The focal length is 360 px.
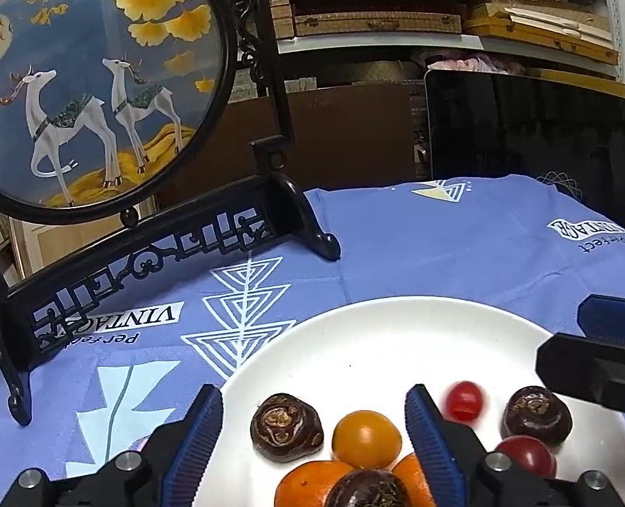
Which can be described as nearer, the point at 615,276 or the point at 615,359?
the point at 615,359

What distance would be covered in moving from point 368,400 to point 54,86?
372mm

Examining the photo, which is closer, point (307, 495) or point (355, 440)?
point (307, 495)

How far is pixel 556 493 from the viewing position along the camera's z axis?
0.179 ft

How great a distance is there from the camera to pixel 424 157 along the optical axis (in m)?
1.086

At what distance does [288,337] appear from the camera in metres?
0.242

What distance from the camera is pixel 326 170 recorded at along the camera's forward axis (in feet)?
3.578

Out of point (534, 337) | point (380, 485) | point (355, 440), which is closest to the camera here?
point (380, 485)

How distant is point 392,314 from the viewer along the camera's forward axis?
0.259 metres

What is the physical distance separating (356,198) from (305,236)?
6.06 inches

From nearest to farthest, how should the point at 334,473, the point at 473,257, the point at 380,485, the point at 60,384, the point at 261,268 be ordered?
1. the point at 380,485
2. the point at 334,473
3. the point at 60,384
4. the point at 473,257
5. the point at 261,268

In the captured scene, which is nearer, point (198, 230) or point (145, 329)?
point (145, 329)

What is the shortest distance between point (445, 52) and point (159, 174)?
108.3 cm

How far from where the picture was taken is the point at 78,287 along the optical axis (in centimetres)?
30.7

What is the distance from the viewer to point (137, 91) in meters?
0.286

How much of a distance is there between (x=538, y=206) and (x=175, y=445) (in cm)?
53.9

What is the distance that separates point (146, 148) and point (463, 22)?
113.8 cm

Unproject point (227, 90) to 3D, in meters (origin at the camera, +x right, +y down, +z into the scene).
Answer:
(-0.085, -0.170, 0.334)

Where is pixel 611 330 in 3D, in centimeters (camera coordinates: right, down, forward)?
(12.4, 2.6, 10.7)

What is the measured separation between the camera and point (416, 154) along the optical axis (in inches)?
43.10

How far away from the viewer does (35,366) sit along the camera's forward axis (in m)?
0.289

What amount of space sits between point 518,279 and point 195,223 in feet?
1.115

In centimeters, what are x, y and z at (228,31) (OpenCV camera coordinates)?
(-8.5, -23.4, 31.1)
